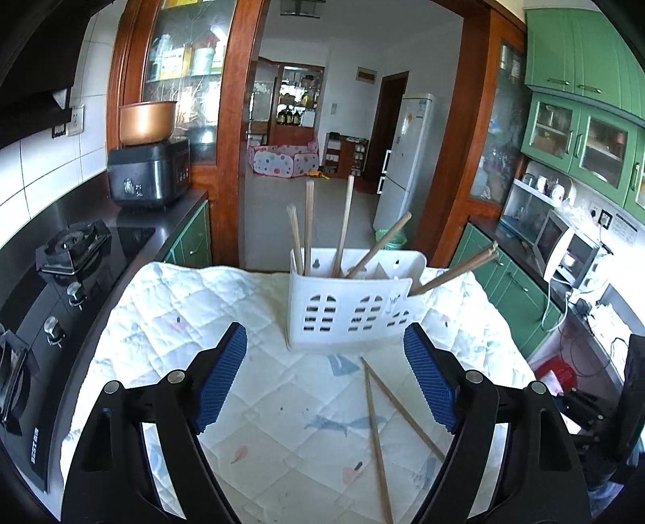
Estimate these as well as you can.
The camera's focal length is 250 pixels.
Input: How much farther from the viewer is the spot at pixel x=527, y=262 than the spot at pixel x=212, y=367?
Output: about 0.773 meters
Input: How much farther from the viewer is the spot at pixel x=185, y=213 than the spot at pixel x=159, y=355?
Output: about 0.431 meters
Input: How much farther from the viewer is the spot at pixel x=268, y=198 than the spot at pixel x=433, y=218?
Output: about 1.603 meters
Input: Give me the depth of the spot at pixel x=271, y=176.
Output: about 3.772 meters
